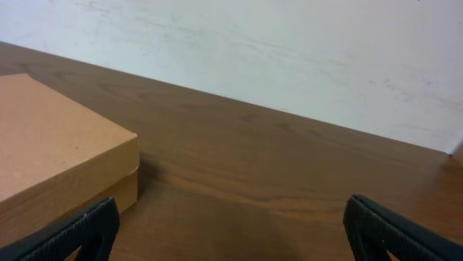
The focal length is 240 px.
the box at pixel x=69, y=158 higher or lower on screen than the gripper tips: higher
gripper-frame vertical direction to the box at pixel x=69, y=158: down
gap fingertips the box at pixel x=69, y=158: 16.1 cm
